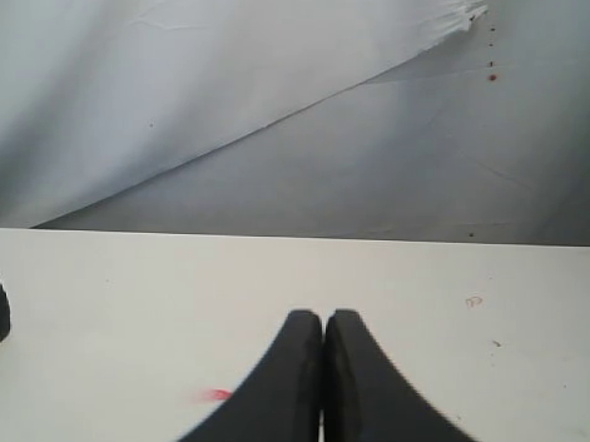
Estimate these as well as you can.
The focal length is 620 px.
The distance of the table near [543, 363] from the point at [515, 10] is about 21.0 in.
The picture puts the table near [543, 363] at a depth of 19.2 in.
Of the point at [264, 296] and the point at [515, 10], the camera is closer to the point at [264, 296].
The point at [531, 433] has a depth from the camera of 16.5 in.
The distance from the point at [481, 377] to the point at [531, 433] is 2.6 in.
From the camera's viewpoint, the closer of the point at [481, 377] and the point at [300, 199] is the point at [481, 377].
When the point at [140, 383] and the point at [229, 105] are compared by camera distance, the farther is the point at [229, 105].
